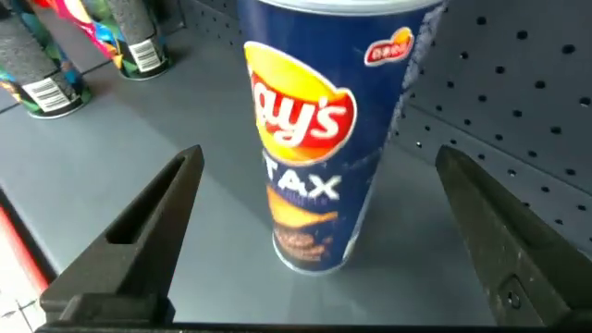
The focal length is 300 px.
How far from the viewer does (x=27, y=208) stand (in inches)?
9.67

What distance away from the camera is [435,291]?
0.703ft

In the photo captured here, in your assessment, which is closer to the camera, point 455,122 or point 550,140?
point 550,140

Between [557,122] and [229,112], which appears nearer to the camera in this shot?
[557,122]

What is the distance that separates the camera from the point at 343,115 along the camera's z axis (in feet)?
0.29

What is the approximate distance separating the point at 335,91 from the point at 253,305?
173mm

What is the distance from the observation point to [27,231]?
0.24 metres

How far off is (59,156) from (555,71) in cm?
39.7

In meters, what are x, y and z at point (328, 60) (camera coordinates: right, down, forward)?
(0.008, -0.026, 0.074)

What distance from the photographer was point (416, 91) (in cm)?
25.6

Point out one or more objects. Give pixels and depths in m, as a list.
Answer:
- blue can (324,157): 0.105 m

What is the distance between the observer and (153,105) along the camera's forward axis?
0.33 meters

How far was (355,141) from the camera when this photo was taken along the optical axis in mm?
101

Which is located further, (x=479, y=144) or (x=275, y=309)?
(x=479, y=144)

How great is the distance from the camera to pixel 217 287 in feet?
0.69

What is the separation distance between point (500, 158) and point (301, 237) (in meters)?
0.18

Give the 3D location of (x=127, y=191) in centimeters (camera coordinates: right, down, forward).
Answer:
(-14.6, 2.0, 26.0)

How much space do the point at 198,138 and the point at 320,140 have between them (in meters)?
0.23
